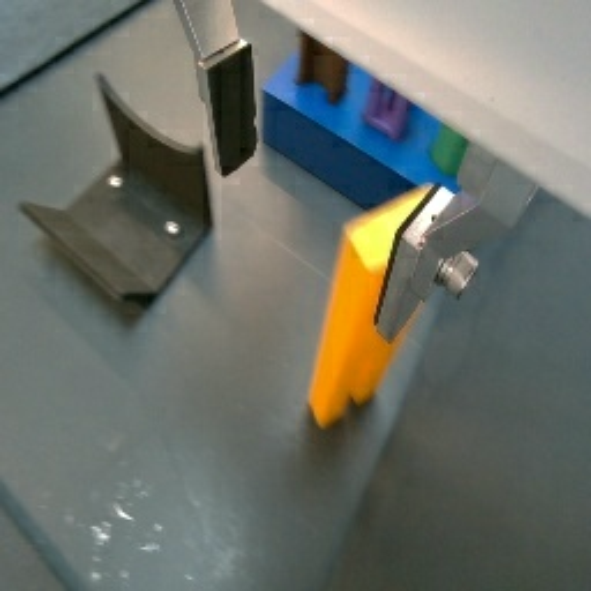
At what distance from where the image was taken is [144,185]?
358 mm

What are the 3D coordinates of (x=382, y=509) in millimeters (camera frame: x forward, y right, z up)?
(233, 61, -104)

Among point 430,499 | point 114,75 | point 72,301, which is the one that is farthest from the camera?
point 114,75

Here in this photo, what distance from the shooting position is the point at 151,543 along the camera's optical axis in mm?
236

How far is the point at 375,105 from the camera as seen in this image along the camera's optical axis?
34.4cm

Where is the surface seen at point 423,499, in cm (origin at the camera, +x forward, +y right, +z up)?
(21.8, 8.2, -9.4)

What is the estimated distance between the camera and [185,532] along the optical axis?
240 millimetres

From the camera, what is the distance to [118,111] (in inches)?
12.77

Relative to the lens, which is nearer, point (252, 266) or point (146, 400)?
point (146, 400)

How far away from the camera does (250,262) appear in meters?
0.34

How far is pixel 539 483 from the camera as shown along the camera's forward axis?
0.18m

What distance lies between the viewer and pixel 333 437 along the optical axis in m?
0.27

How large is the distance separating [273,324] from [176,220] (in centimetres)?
12.2

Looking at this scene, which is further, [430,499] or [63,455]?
[63,455]

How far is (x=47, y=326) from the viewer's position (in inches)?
11.63

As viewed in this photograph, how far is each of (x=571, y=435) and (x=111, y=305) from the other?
1.072 ft

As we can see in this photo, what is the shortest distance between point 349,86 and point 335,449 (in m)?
0.27

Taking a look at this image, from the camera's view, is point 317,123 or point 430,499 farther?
point 317,123

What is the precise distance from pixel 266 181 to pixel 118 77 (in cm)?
22.4

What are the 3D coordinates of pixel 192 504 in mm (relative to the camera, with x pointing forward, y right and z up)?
(247, -66, -108)

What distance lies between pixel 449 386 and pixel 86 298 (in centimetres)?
29.8

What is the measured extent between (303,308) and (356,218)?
9.9 centimetres

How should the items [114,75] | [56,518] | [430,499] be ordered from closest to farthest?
1. [430,499]
2. [56,518]
3. [114,75]
